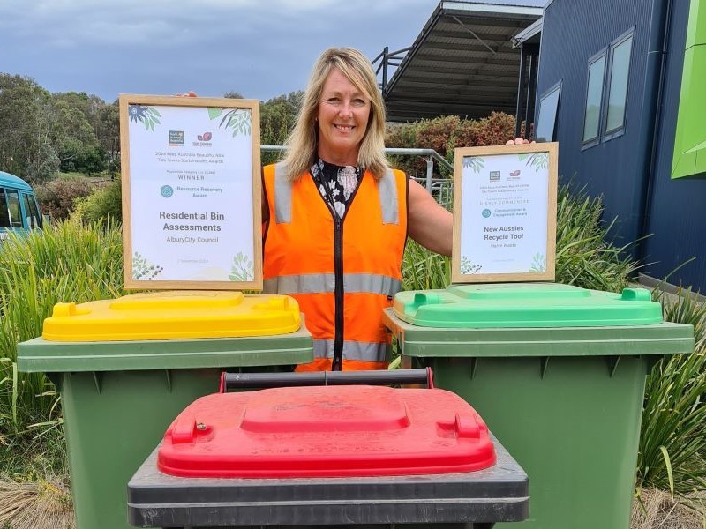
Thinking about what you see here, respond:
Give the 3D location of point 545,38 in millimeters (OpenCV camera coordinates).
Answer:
(3174, -3726, 10000)

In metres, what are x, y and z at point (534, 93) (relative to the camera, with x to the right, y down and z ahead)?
(3.86, -3.63, 12.92)

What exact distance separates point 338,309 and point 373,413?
3.26ft

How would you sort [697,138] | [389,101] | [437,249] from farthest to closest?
[389,101], [697,138], [437,249]

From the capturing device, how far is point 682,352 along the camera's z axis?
172cm

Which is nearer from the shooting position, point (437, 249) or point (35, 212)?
point (437, 249)

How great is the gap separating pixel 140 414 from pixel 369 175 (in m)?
1.23

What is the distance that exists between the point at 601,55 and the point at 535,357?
6.99m

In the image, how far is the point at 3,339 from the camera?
12.1 feet

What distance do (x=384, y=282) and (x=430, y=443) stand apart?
1.15m

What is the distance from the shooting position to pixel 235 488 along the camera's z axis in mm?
1131

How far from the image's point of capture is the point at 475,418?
1.30 meters

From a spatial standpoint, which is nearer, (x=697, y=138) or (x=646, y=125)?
(x=697, y=138)

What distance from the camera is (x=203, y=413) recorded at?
1.36 metres

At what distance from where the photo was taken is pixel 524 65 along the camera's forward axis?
12.0m

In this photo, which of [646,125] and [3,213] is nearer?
[646,125]

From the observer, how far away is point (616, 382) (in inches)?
69.4

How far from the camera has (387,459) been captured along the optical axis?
1.15 meters

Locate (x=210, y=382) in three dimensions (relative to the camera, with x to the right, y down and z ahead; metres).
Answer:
(-0.40, 0.33, 1.71)

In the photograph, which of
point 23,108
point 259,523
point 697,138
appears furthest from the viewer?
point 23,108

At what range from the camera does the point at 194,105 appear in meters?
2.01

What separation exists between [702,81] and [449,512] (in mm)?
4593

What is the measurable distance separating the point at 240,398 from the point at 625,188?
6250 mm
